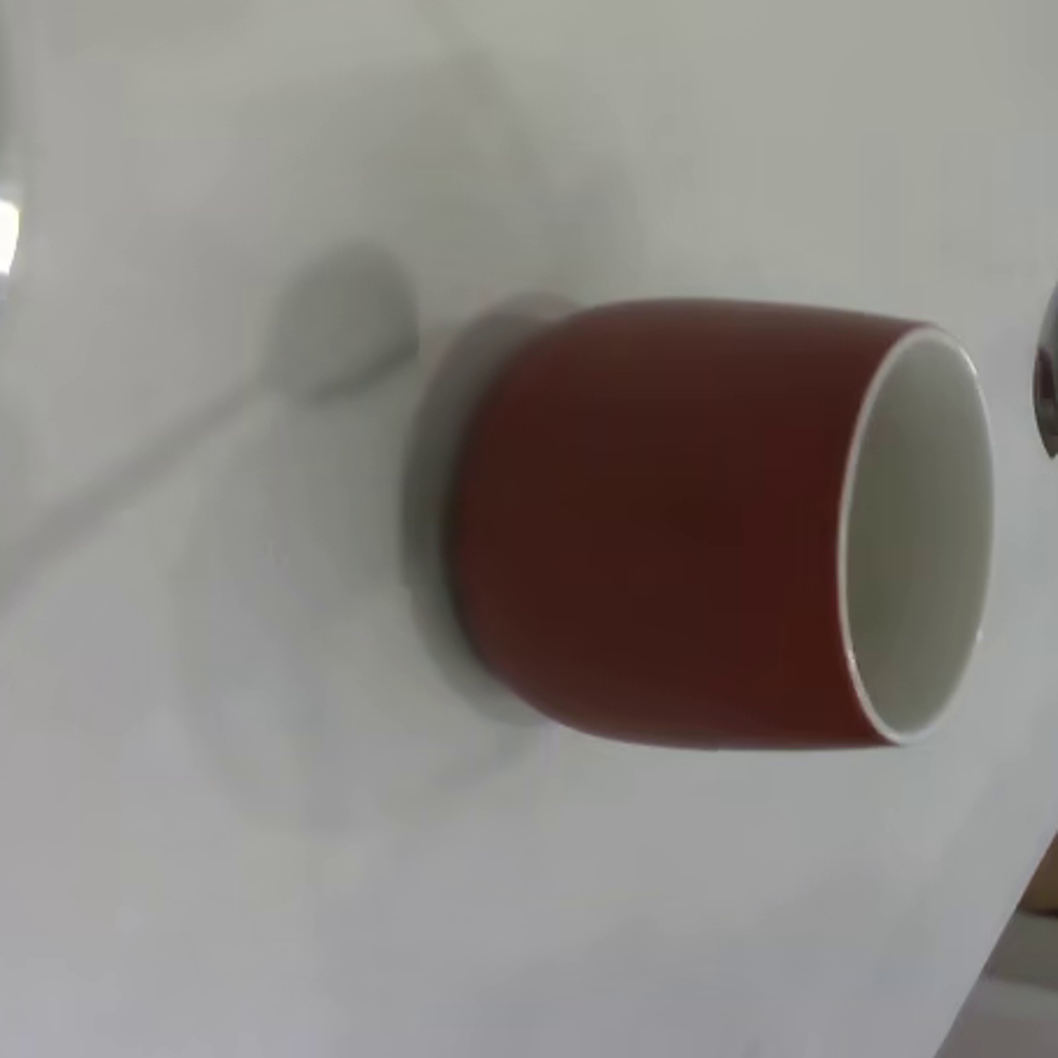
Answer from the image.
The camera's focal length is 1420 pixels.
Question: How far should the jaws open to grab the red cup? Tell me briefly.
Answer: Approximately 11.2 cm.

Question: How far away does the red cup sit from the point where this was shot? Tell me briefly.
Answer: That's 24.5 cm.

